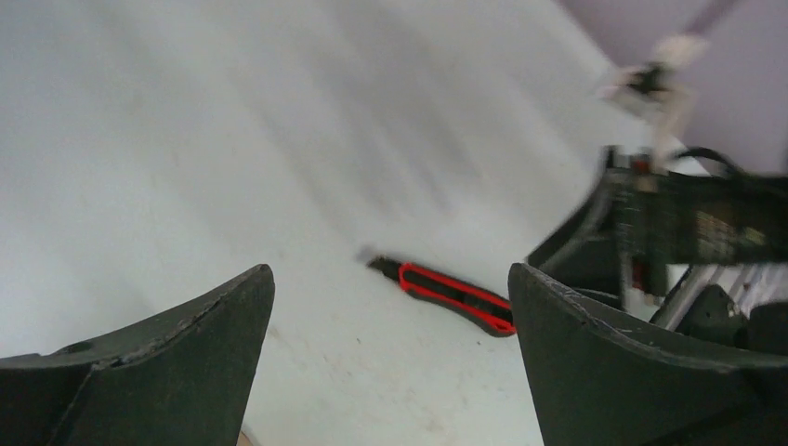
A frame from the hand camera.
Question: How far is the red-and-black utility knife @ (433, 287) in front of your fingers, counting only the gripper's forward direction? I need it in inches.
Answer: 4.8 inches forward.

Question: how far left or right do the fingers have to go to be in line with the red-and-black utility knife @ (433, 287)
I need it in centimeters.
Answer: Something like 3.9 centimeters to the right.

